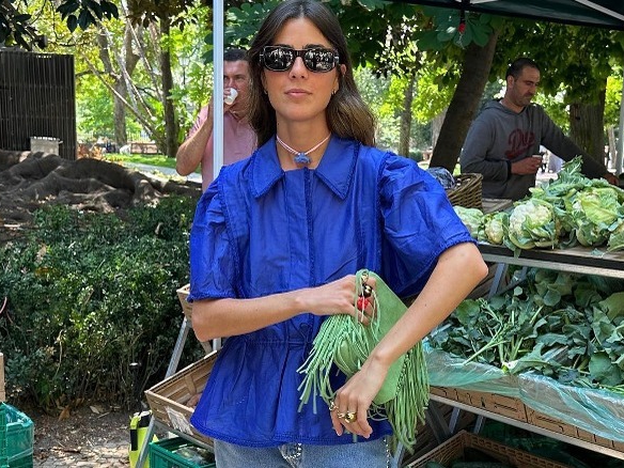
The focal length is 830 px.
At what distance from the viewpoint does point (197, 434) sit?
3.77 meters

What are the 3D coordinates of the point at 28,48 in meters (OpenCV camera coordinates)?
(-2.78, -1.82, 8.18)

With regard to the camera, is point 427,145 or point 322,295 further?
point 427,145

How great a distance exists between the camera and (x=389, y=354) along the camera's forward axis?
5.57 ft

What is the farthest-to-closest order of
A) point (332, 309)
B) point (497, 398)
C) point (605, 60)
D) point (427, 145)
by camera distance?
1. point (427, 145)
2. point (605, 60)
3. point (497, 398)
4. point (332, 309)

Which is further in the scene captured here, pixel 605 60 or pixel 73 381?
pixel 605 60

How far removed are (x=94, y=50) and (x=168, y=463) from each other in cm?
2689

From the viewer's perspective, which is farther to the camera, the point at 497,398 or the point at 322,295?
the point at 497,398

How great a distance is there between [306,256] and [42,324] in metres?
3.62

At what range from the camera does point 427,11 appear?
5.94m

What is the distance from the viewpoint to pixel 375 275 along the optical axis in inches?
69.3

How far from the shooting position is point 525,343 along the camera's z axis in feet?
11.0

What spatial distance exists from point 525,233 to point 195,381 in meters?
1.75

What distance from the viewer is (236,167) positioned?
1.98m

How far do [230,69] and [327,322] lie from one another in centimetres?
274

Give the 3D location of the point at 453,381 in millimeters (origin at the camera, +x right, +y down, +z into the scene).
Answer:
(560, 585, 3252)

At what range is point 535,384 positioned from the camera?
3.03 m

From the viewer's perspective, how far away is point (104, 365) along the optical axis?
538 cm

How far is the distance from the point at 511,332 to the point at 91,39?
23.1 metres

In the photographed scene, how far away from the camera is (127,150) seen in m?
45.5

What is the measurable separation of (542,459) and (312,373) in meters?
2.35

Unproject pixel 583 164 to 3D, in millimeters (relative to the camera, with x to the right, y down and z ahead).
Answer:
(2001, -515, 6021)

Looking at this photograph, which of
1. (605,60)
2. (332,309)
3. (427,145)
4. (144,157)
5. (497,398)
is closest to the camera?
(332,309)
